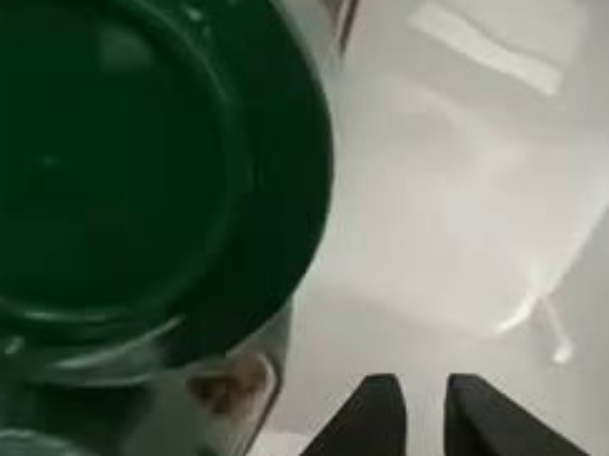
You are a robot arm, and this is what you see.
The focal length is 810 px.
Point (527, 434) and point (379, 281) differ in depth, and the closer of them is point (527, 434).
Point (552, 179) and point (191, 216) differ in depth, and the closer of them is point (191, 216).
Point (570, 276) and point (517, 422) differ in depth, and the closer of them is point (517, 422).
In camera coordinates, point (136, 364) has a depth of 8 cm.
